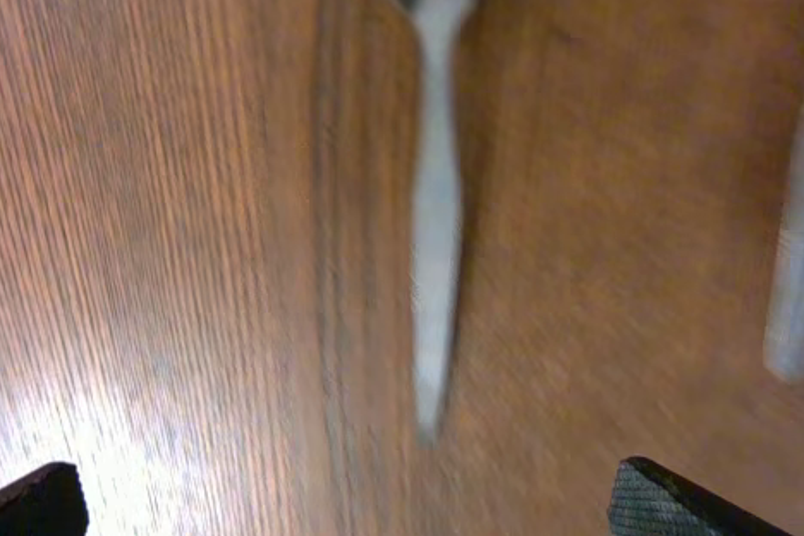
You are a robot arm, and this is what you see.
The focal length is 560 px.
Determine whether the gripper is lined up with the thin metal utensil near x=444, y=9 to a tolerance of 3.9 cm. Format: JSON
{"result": false}
